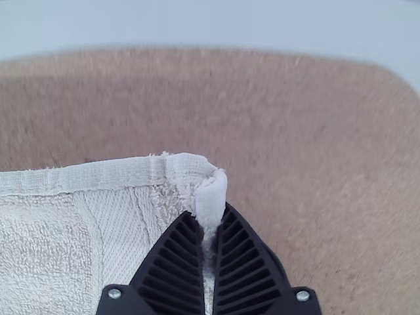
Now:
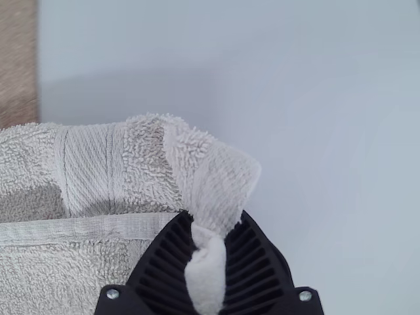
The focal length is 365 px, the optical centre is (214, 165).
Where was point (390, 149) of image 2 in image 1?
out of view
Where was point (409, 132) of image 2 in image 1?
out of view
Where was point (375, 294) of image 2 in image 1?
out of view
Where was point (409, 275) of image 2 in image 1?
out of view
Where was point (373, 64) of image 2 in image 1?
out of view
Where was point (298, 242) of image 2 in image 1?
out of view
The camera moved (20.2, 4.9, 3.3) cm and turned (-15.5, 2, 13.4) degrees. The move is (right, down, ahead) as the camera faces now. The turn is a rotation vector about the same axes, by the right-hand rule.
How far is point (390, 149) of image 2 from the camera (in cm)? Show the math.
Match in image 1: out of view, so can't triangulate
Depth ≈ 13.7 cm
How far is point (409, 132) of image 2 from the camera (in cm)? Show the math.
Match in image 1: out of view, so can't triangulate
Depth ≈ 13.7 cm
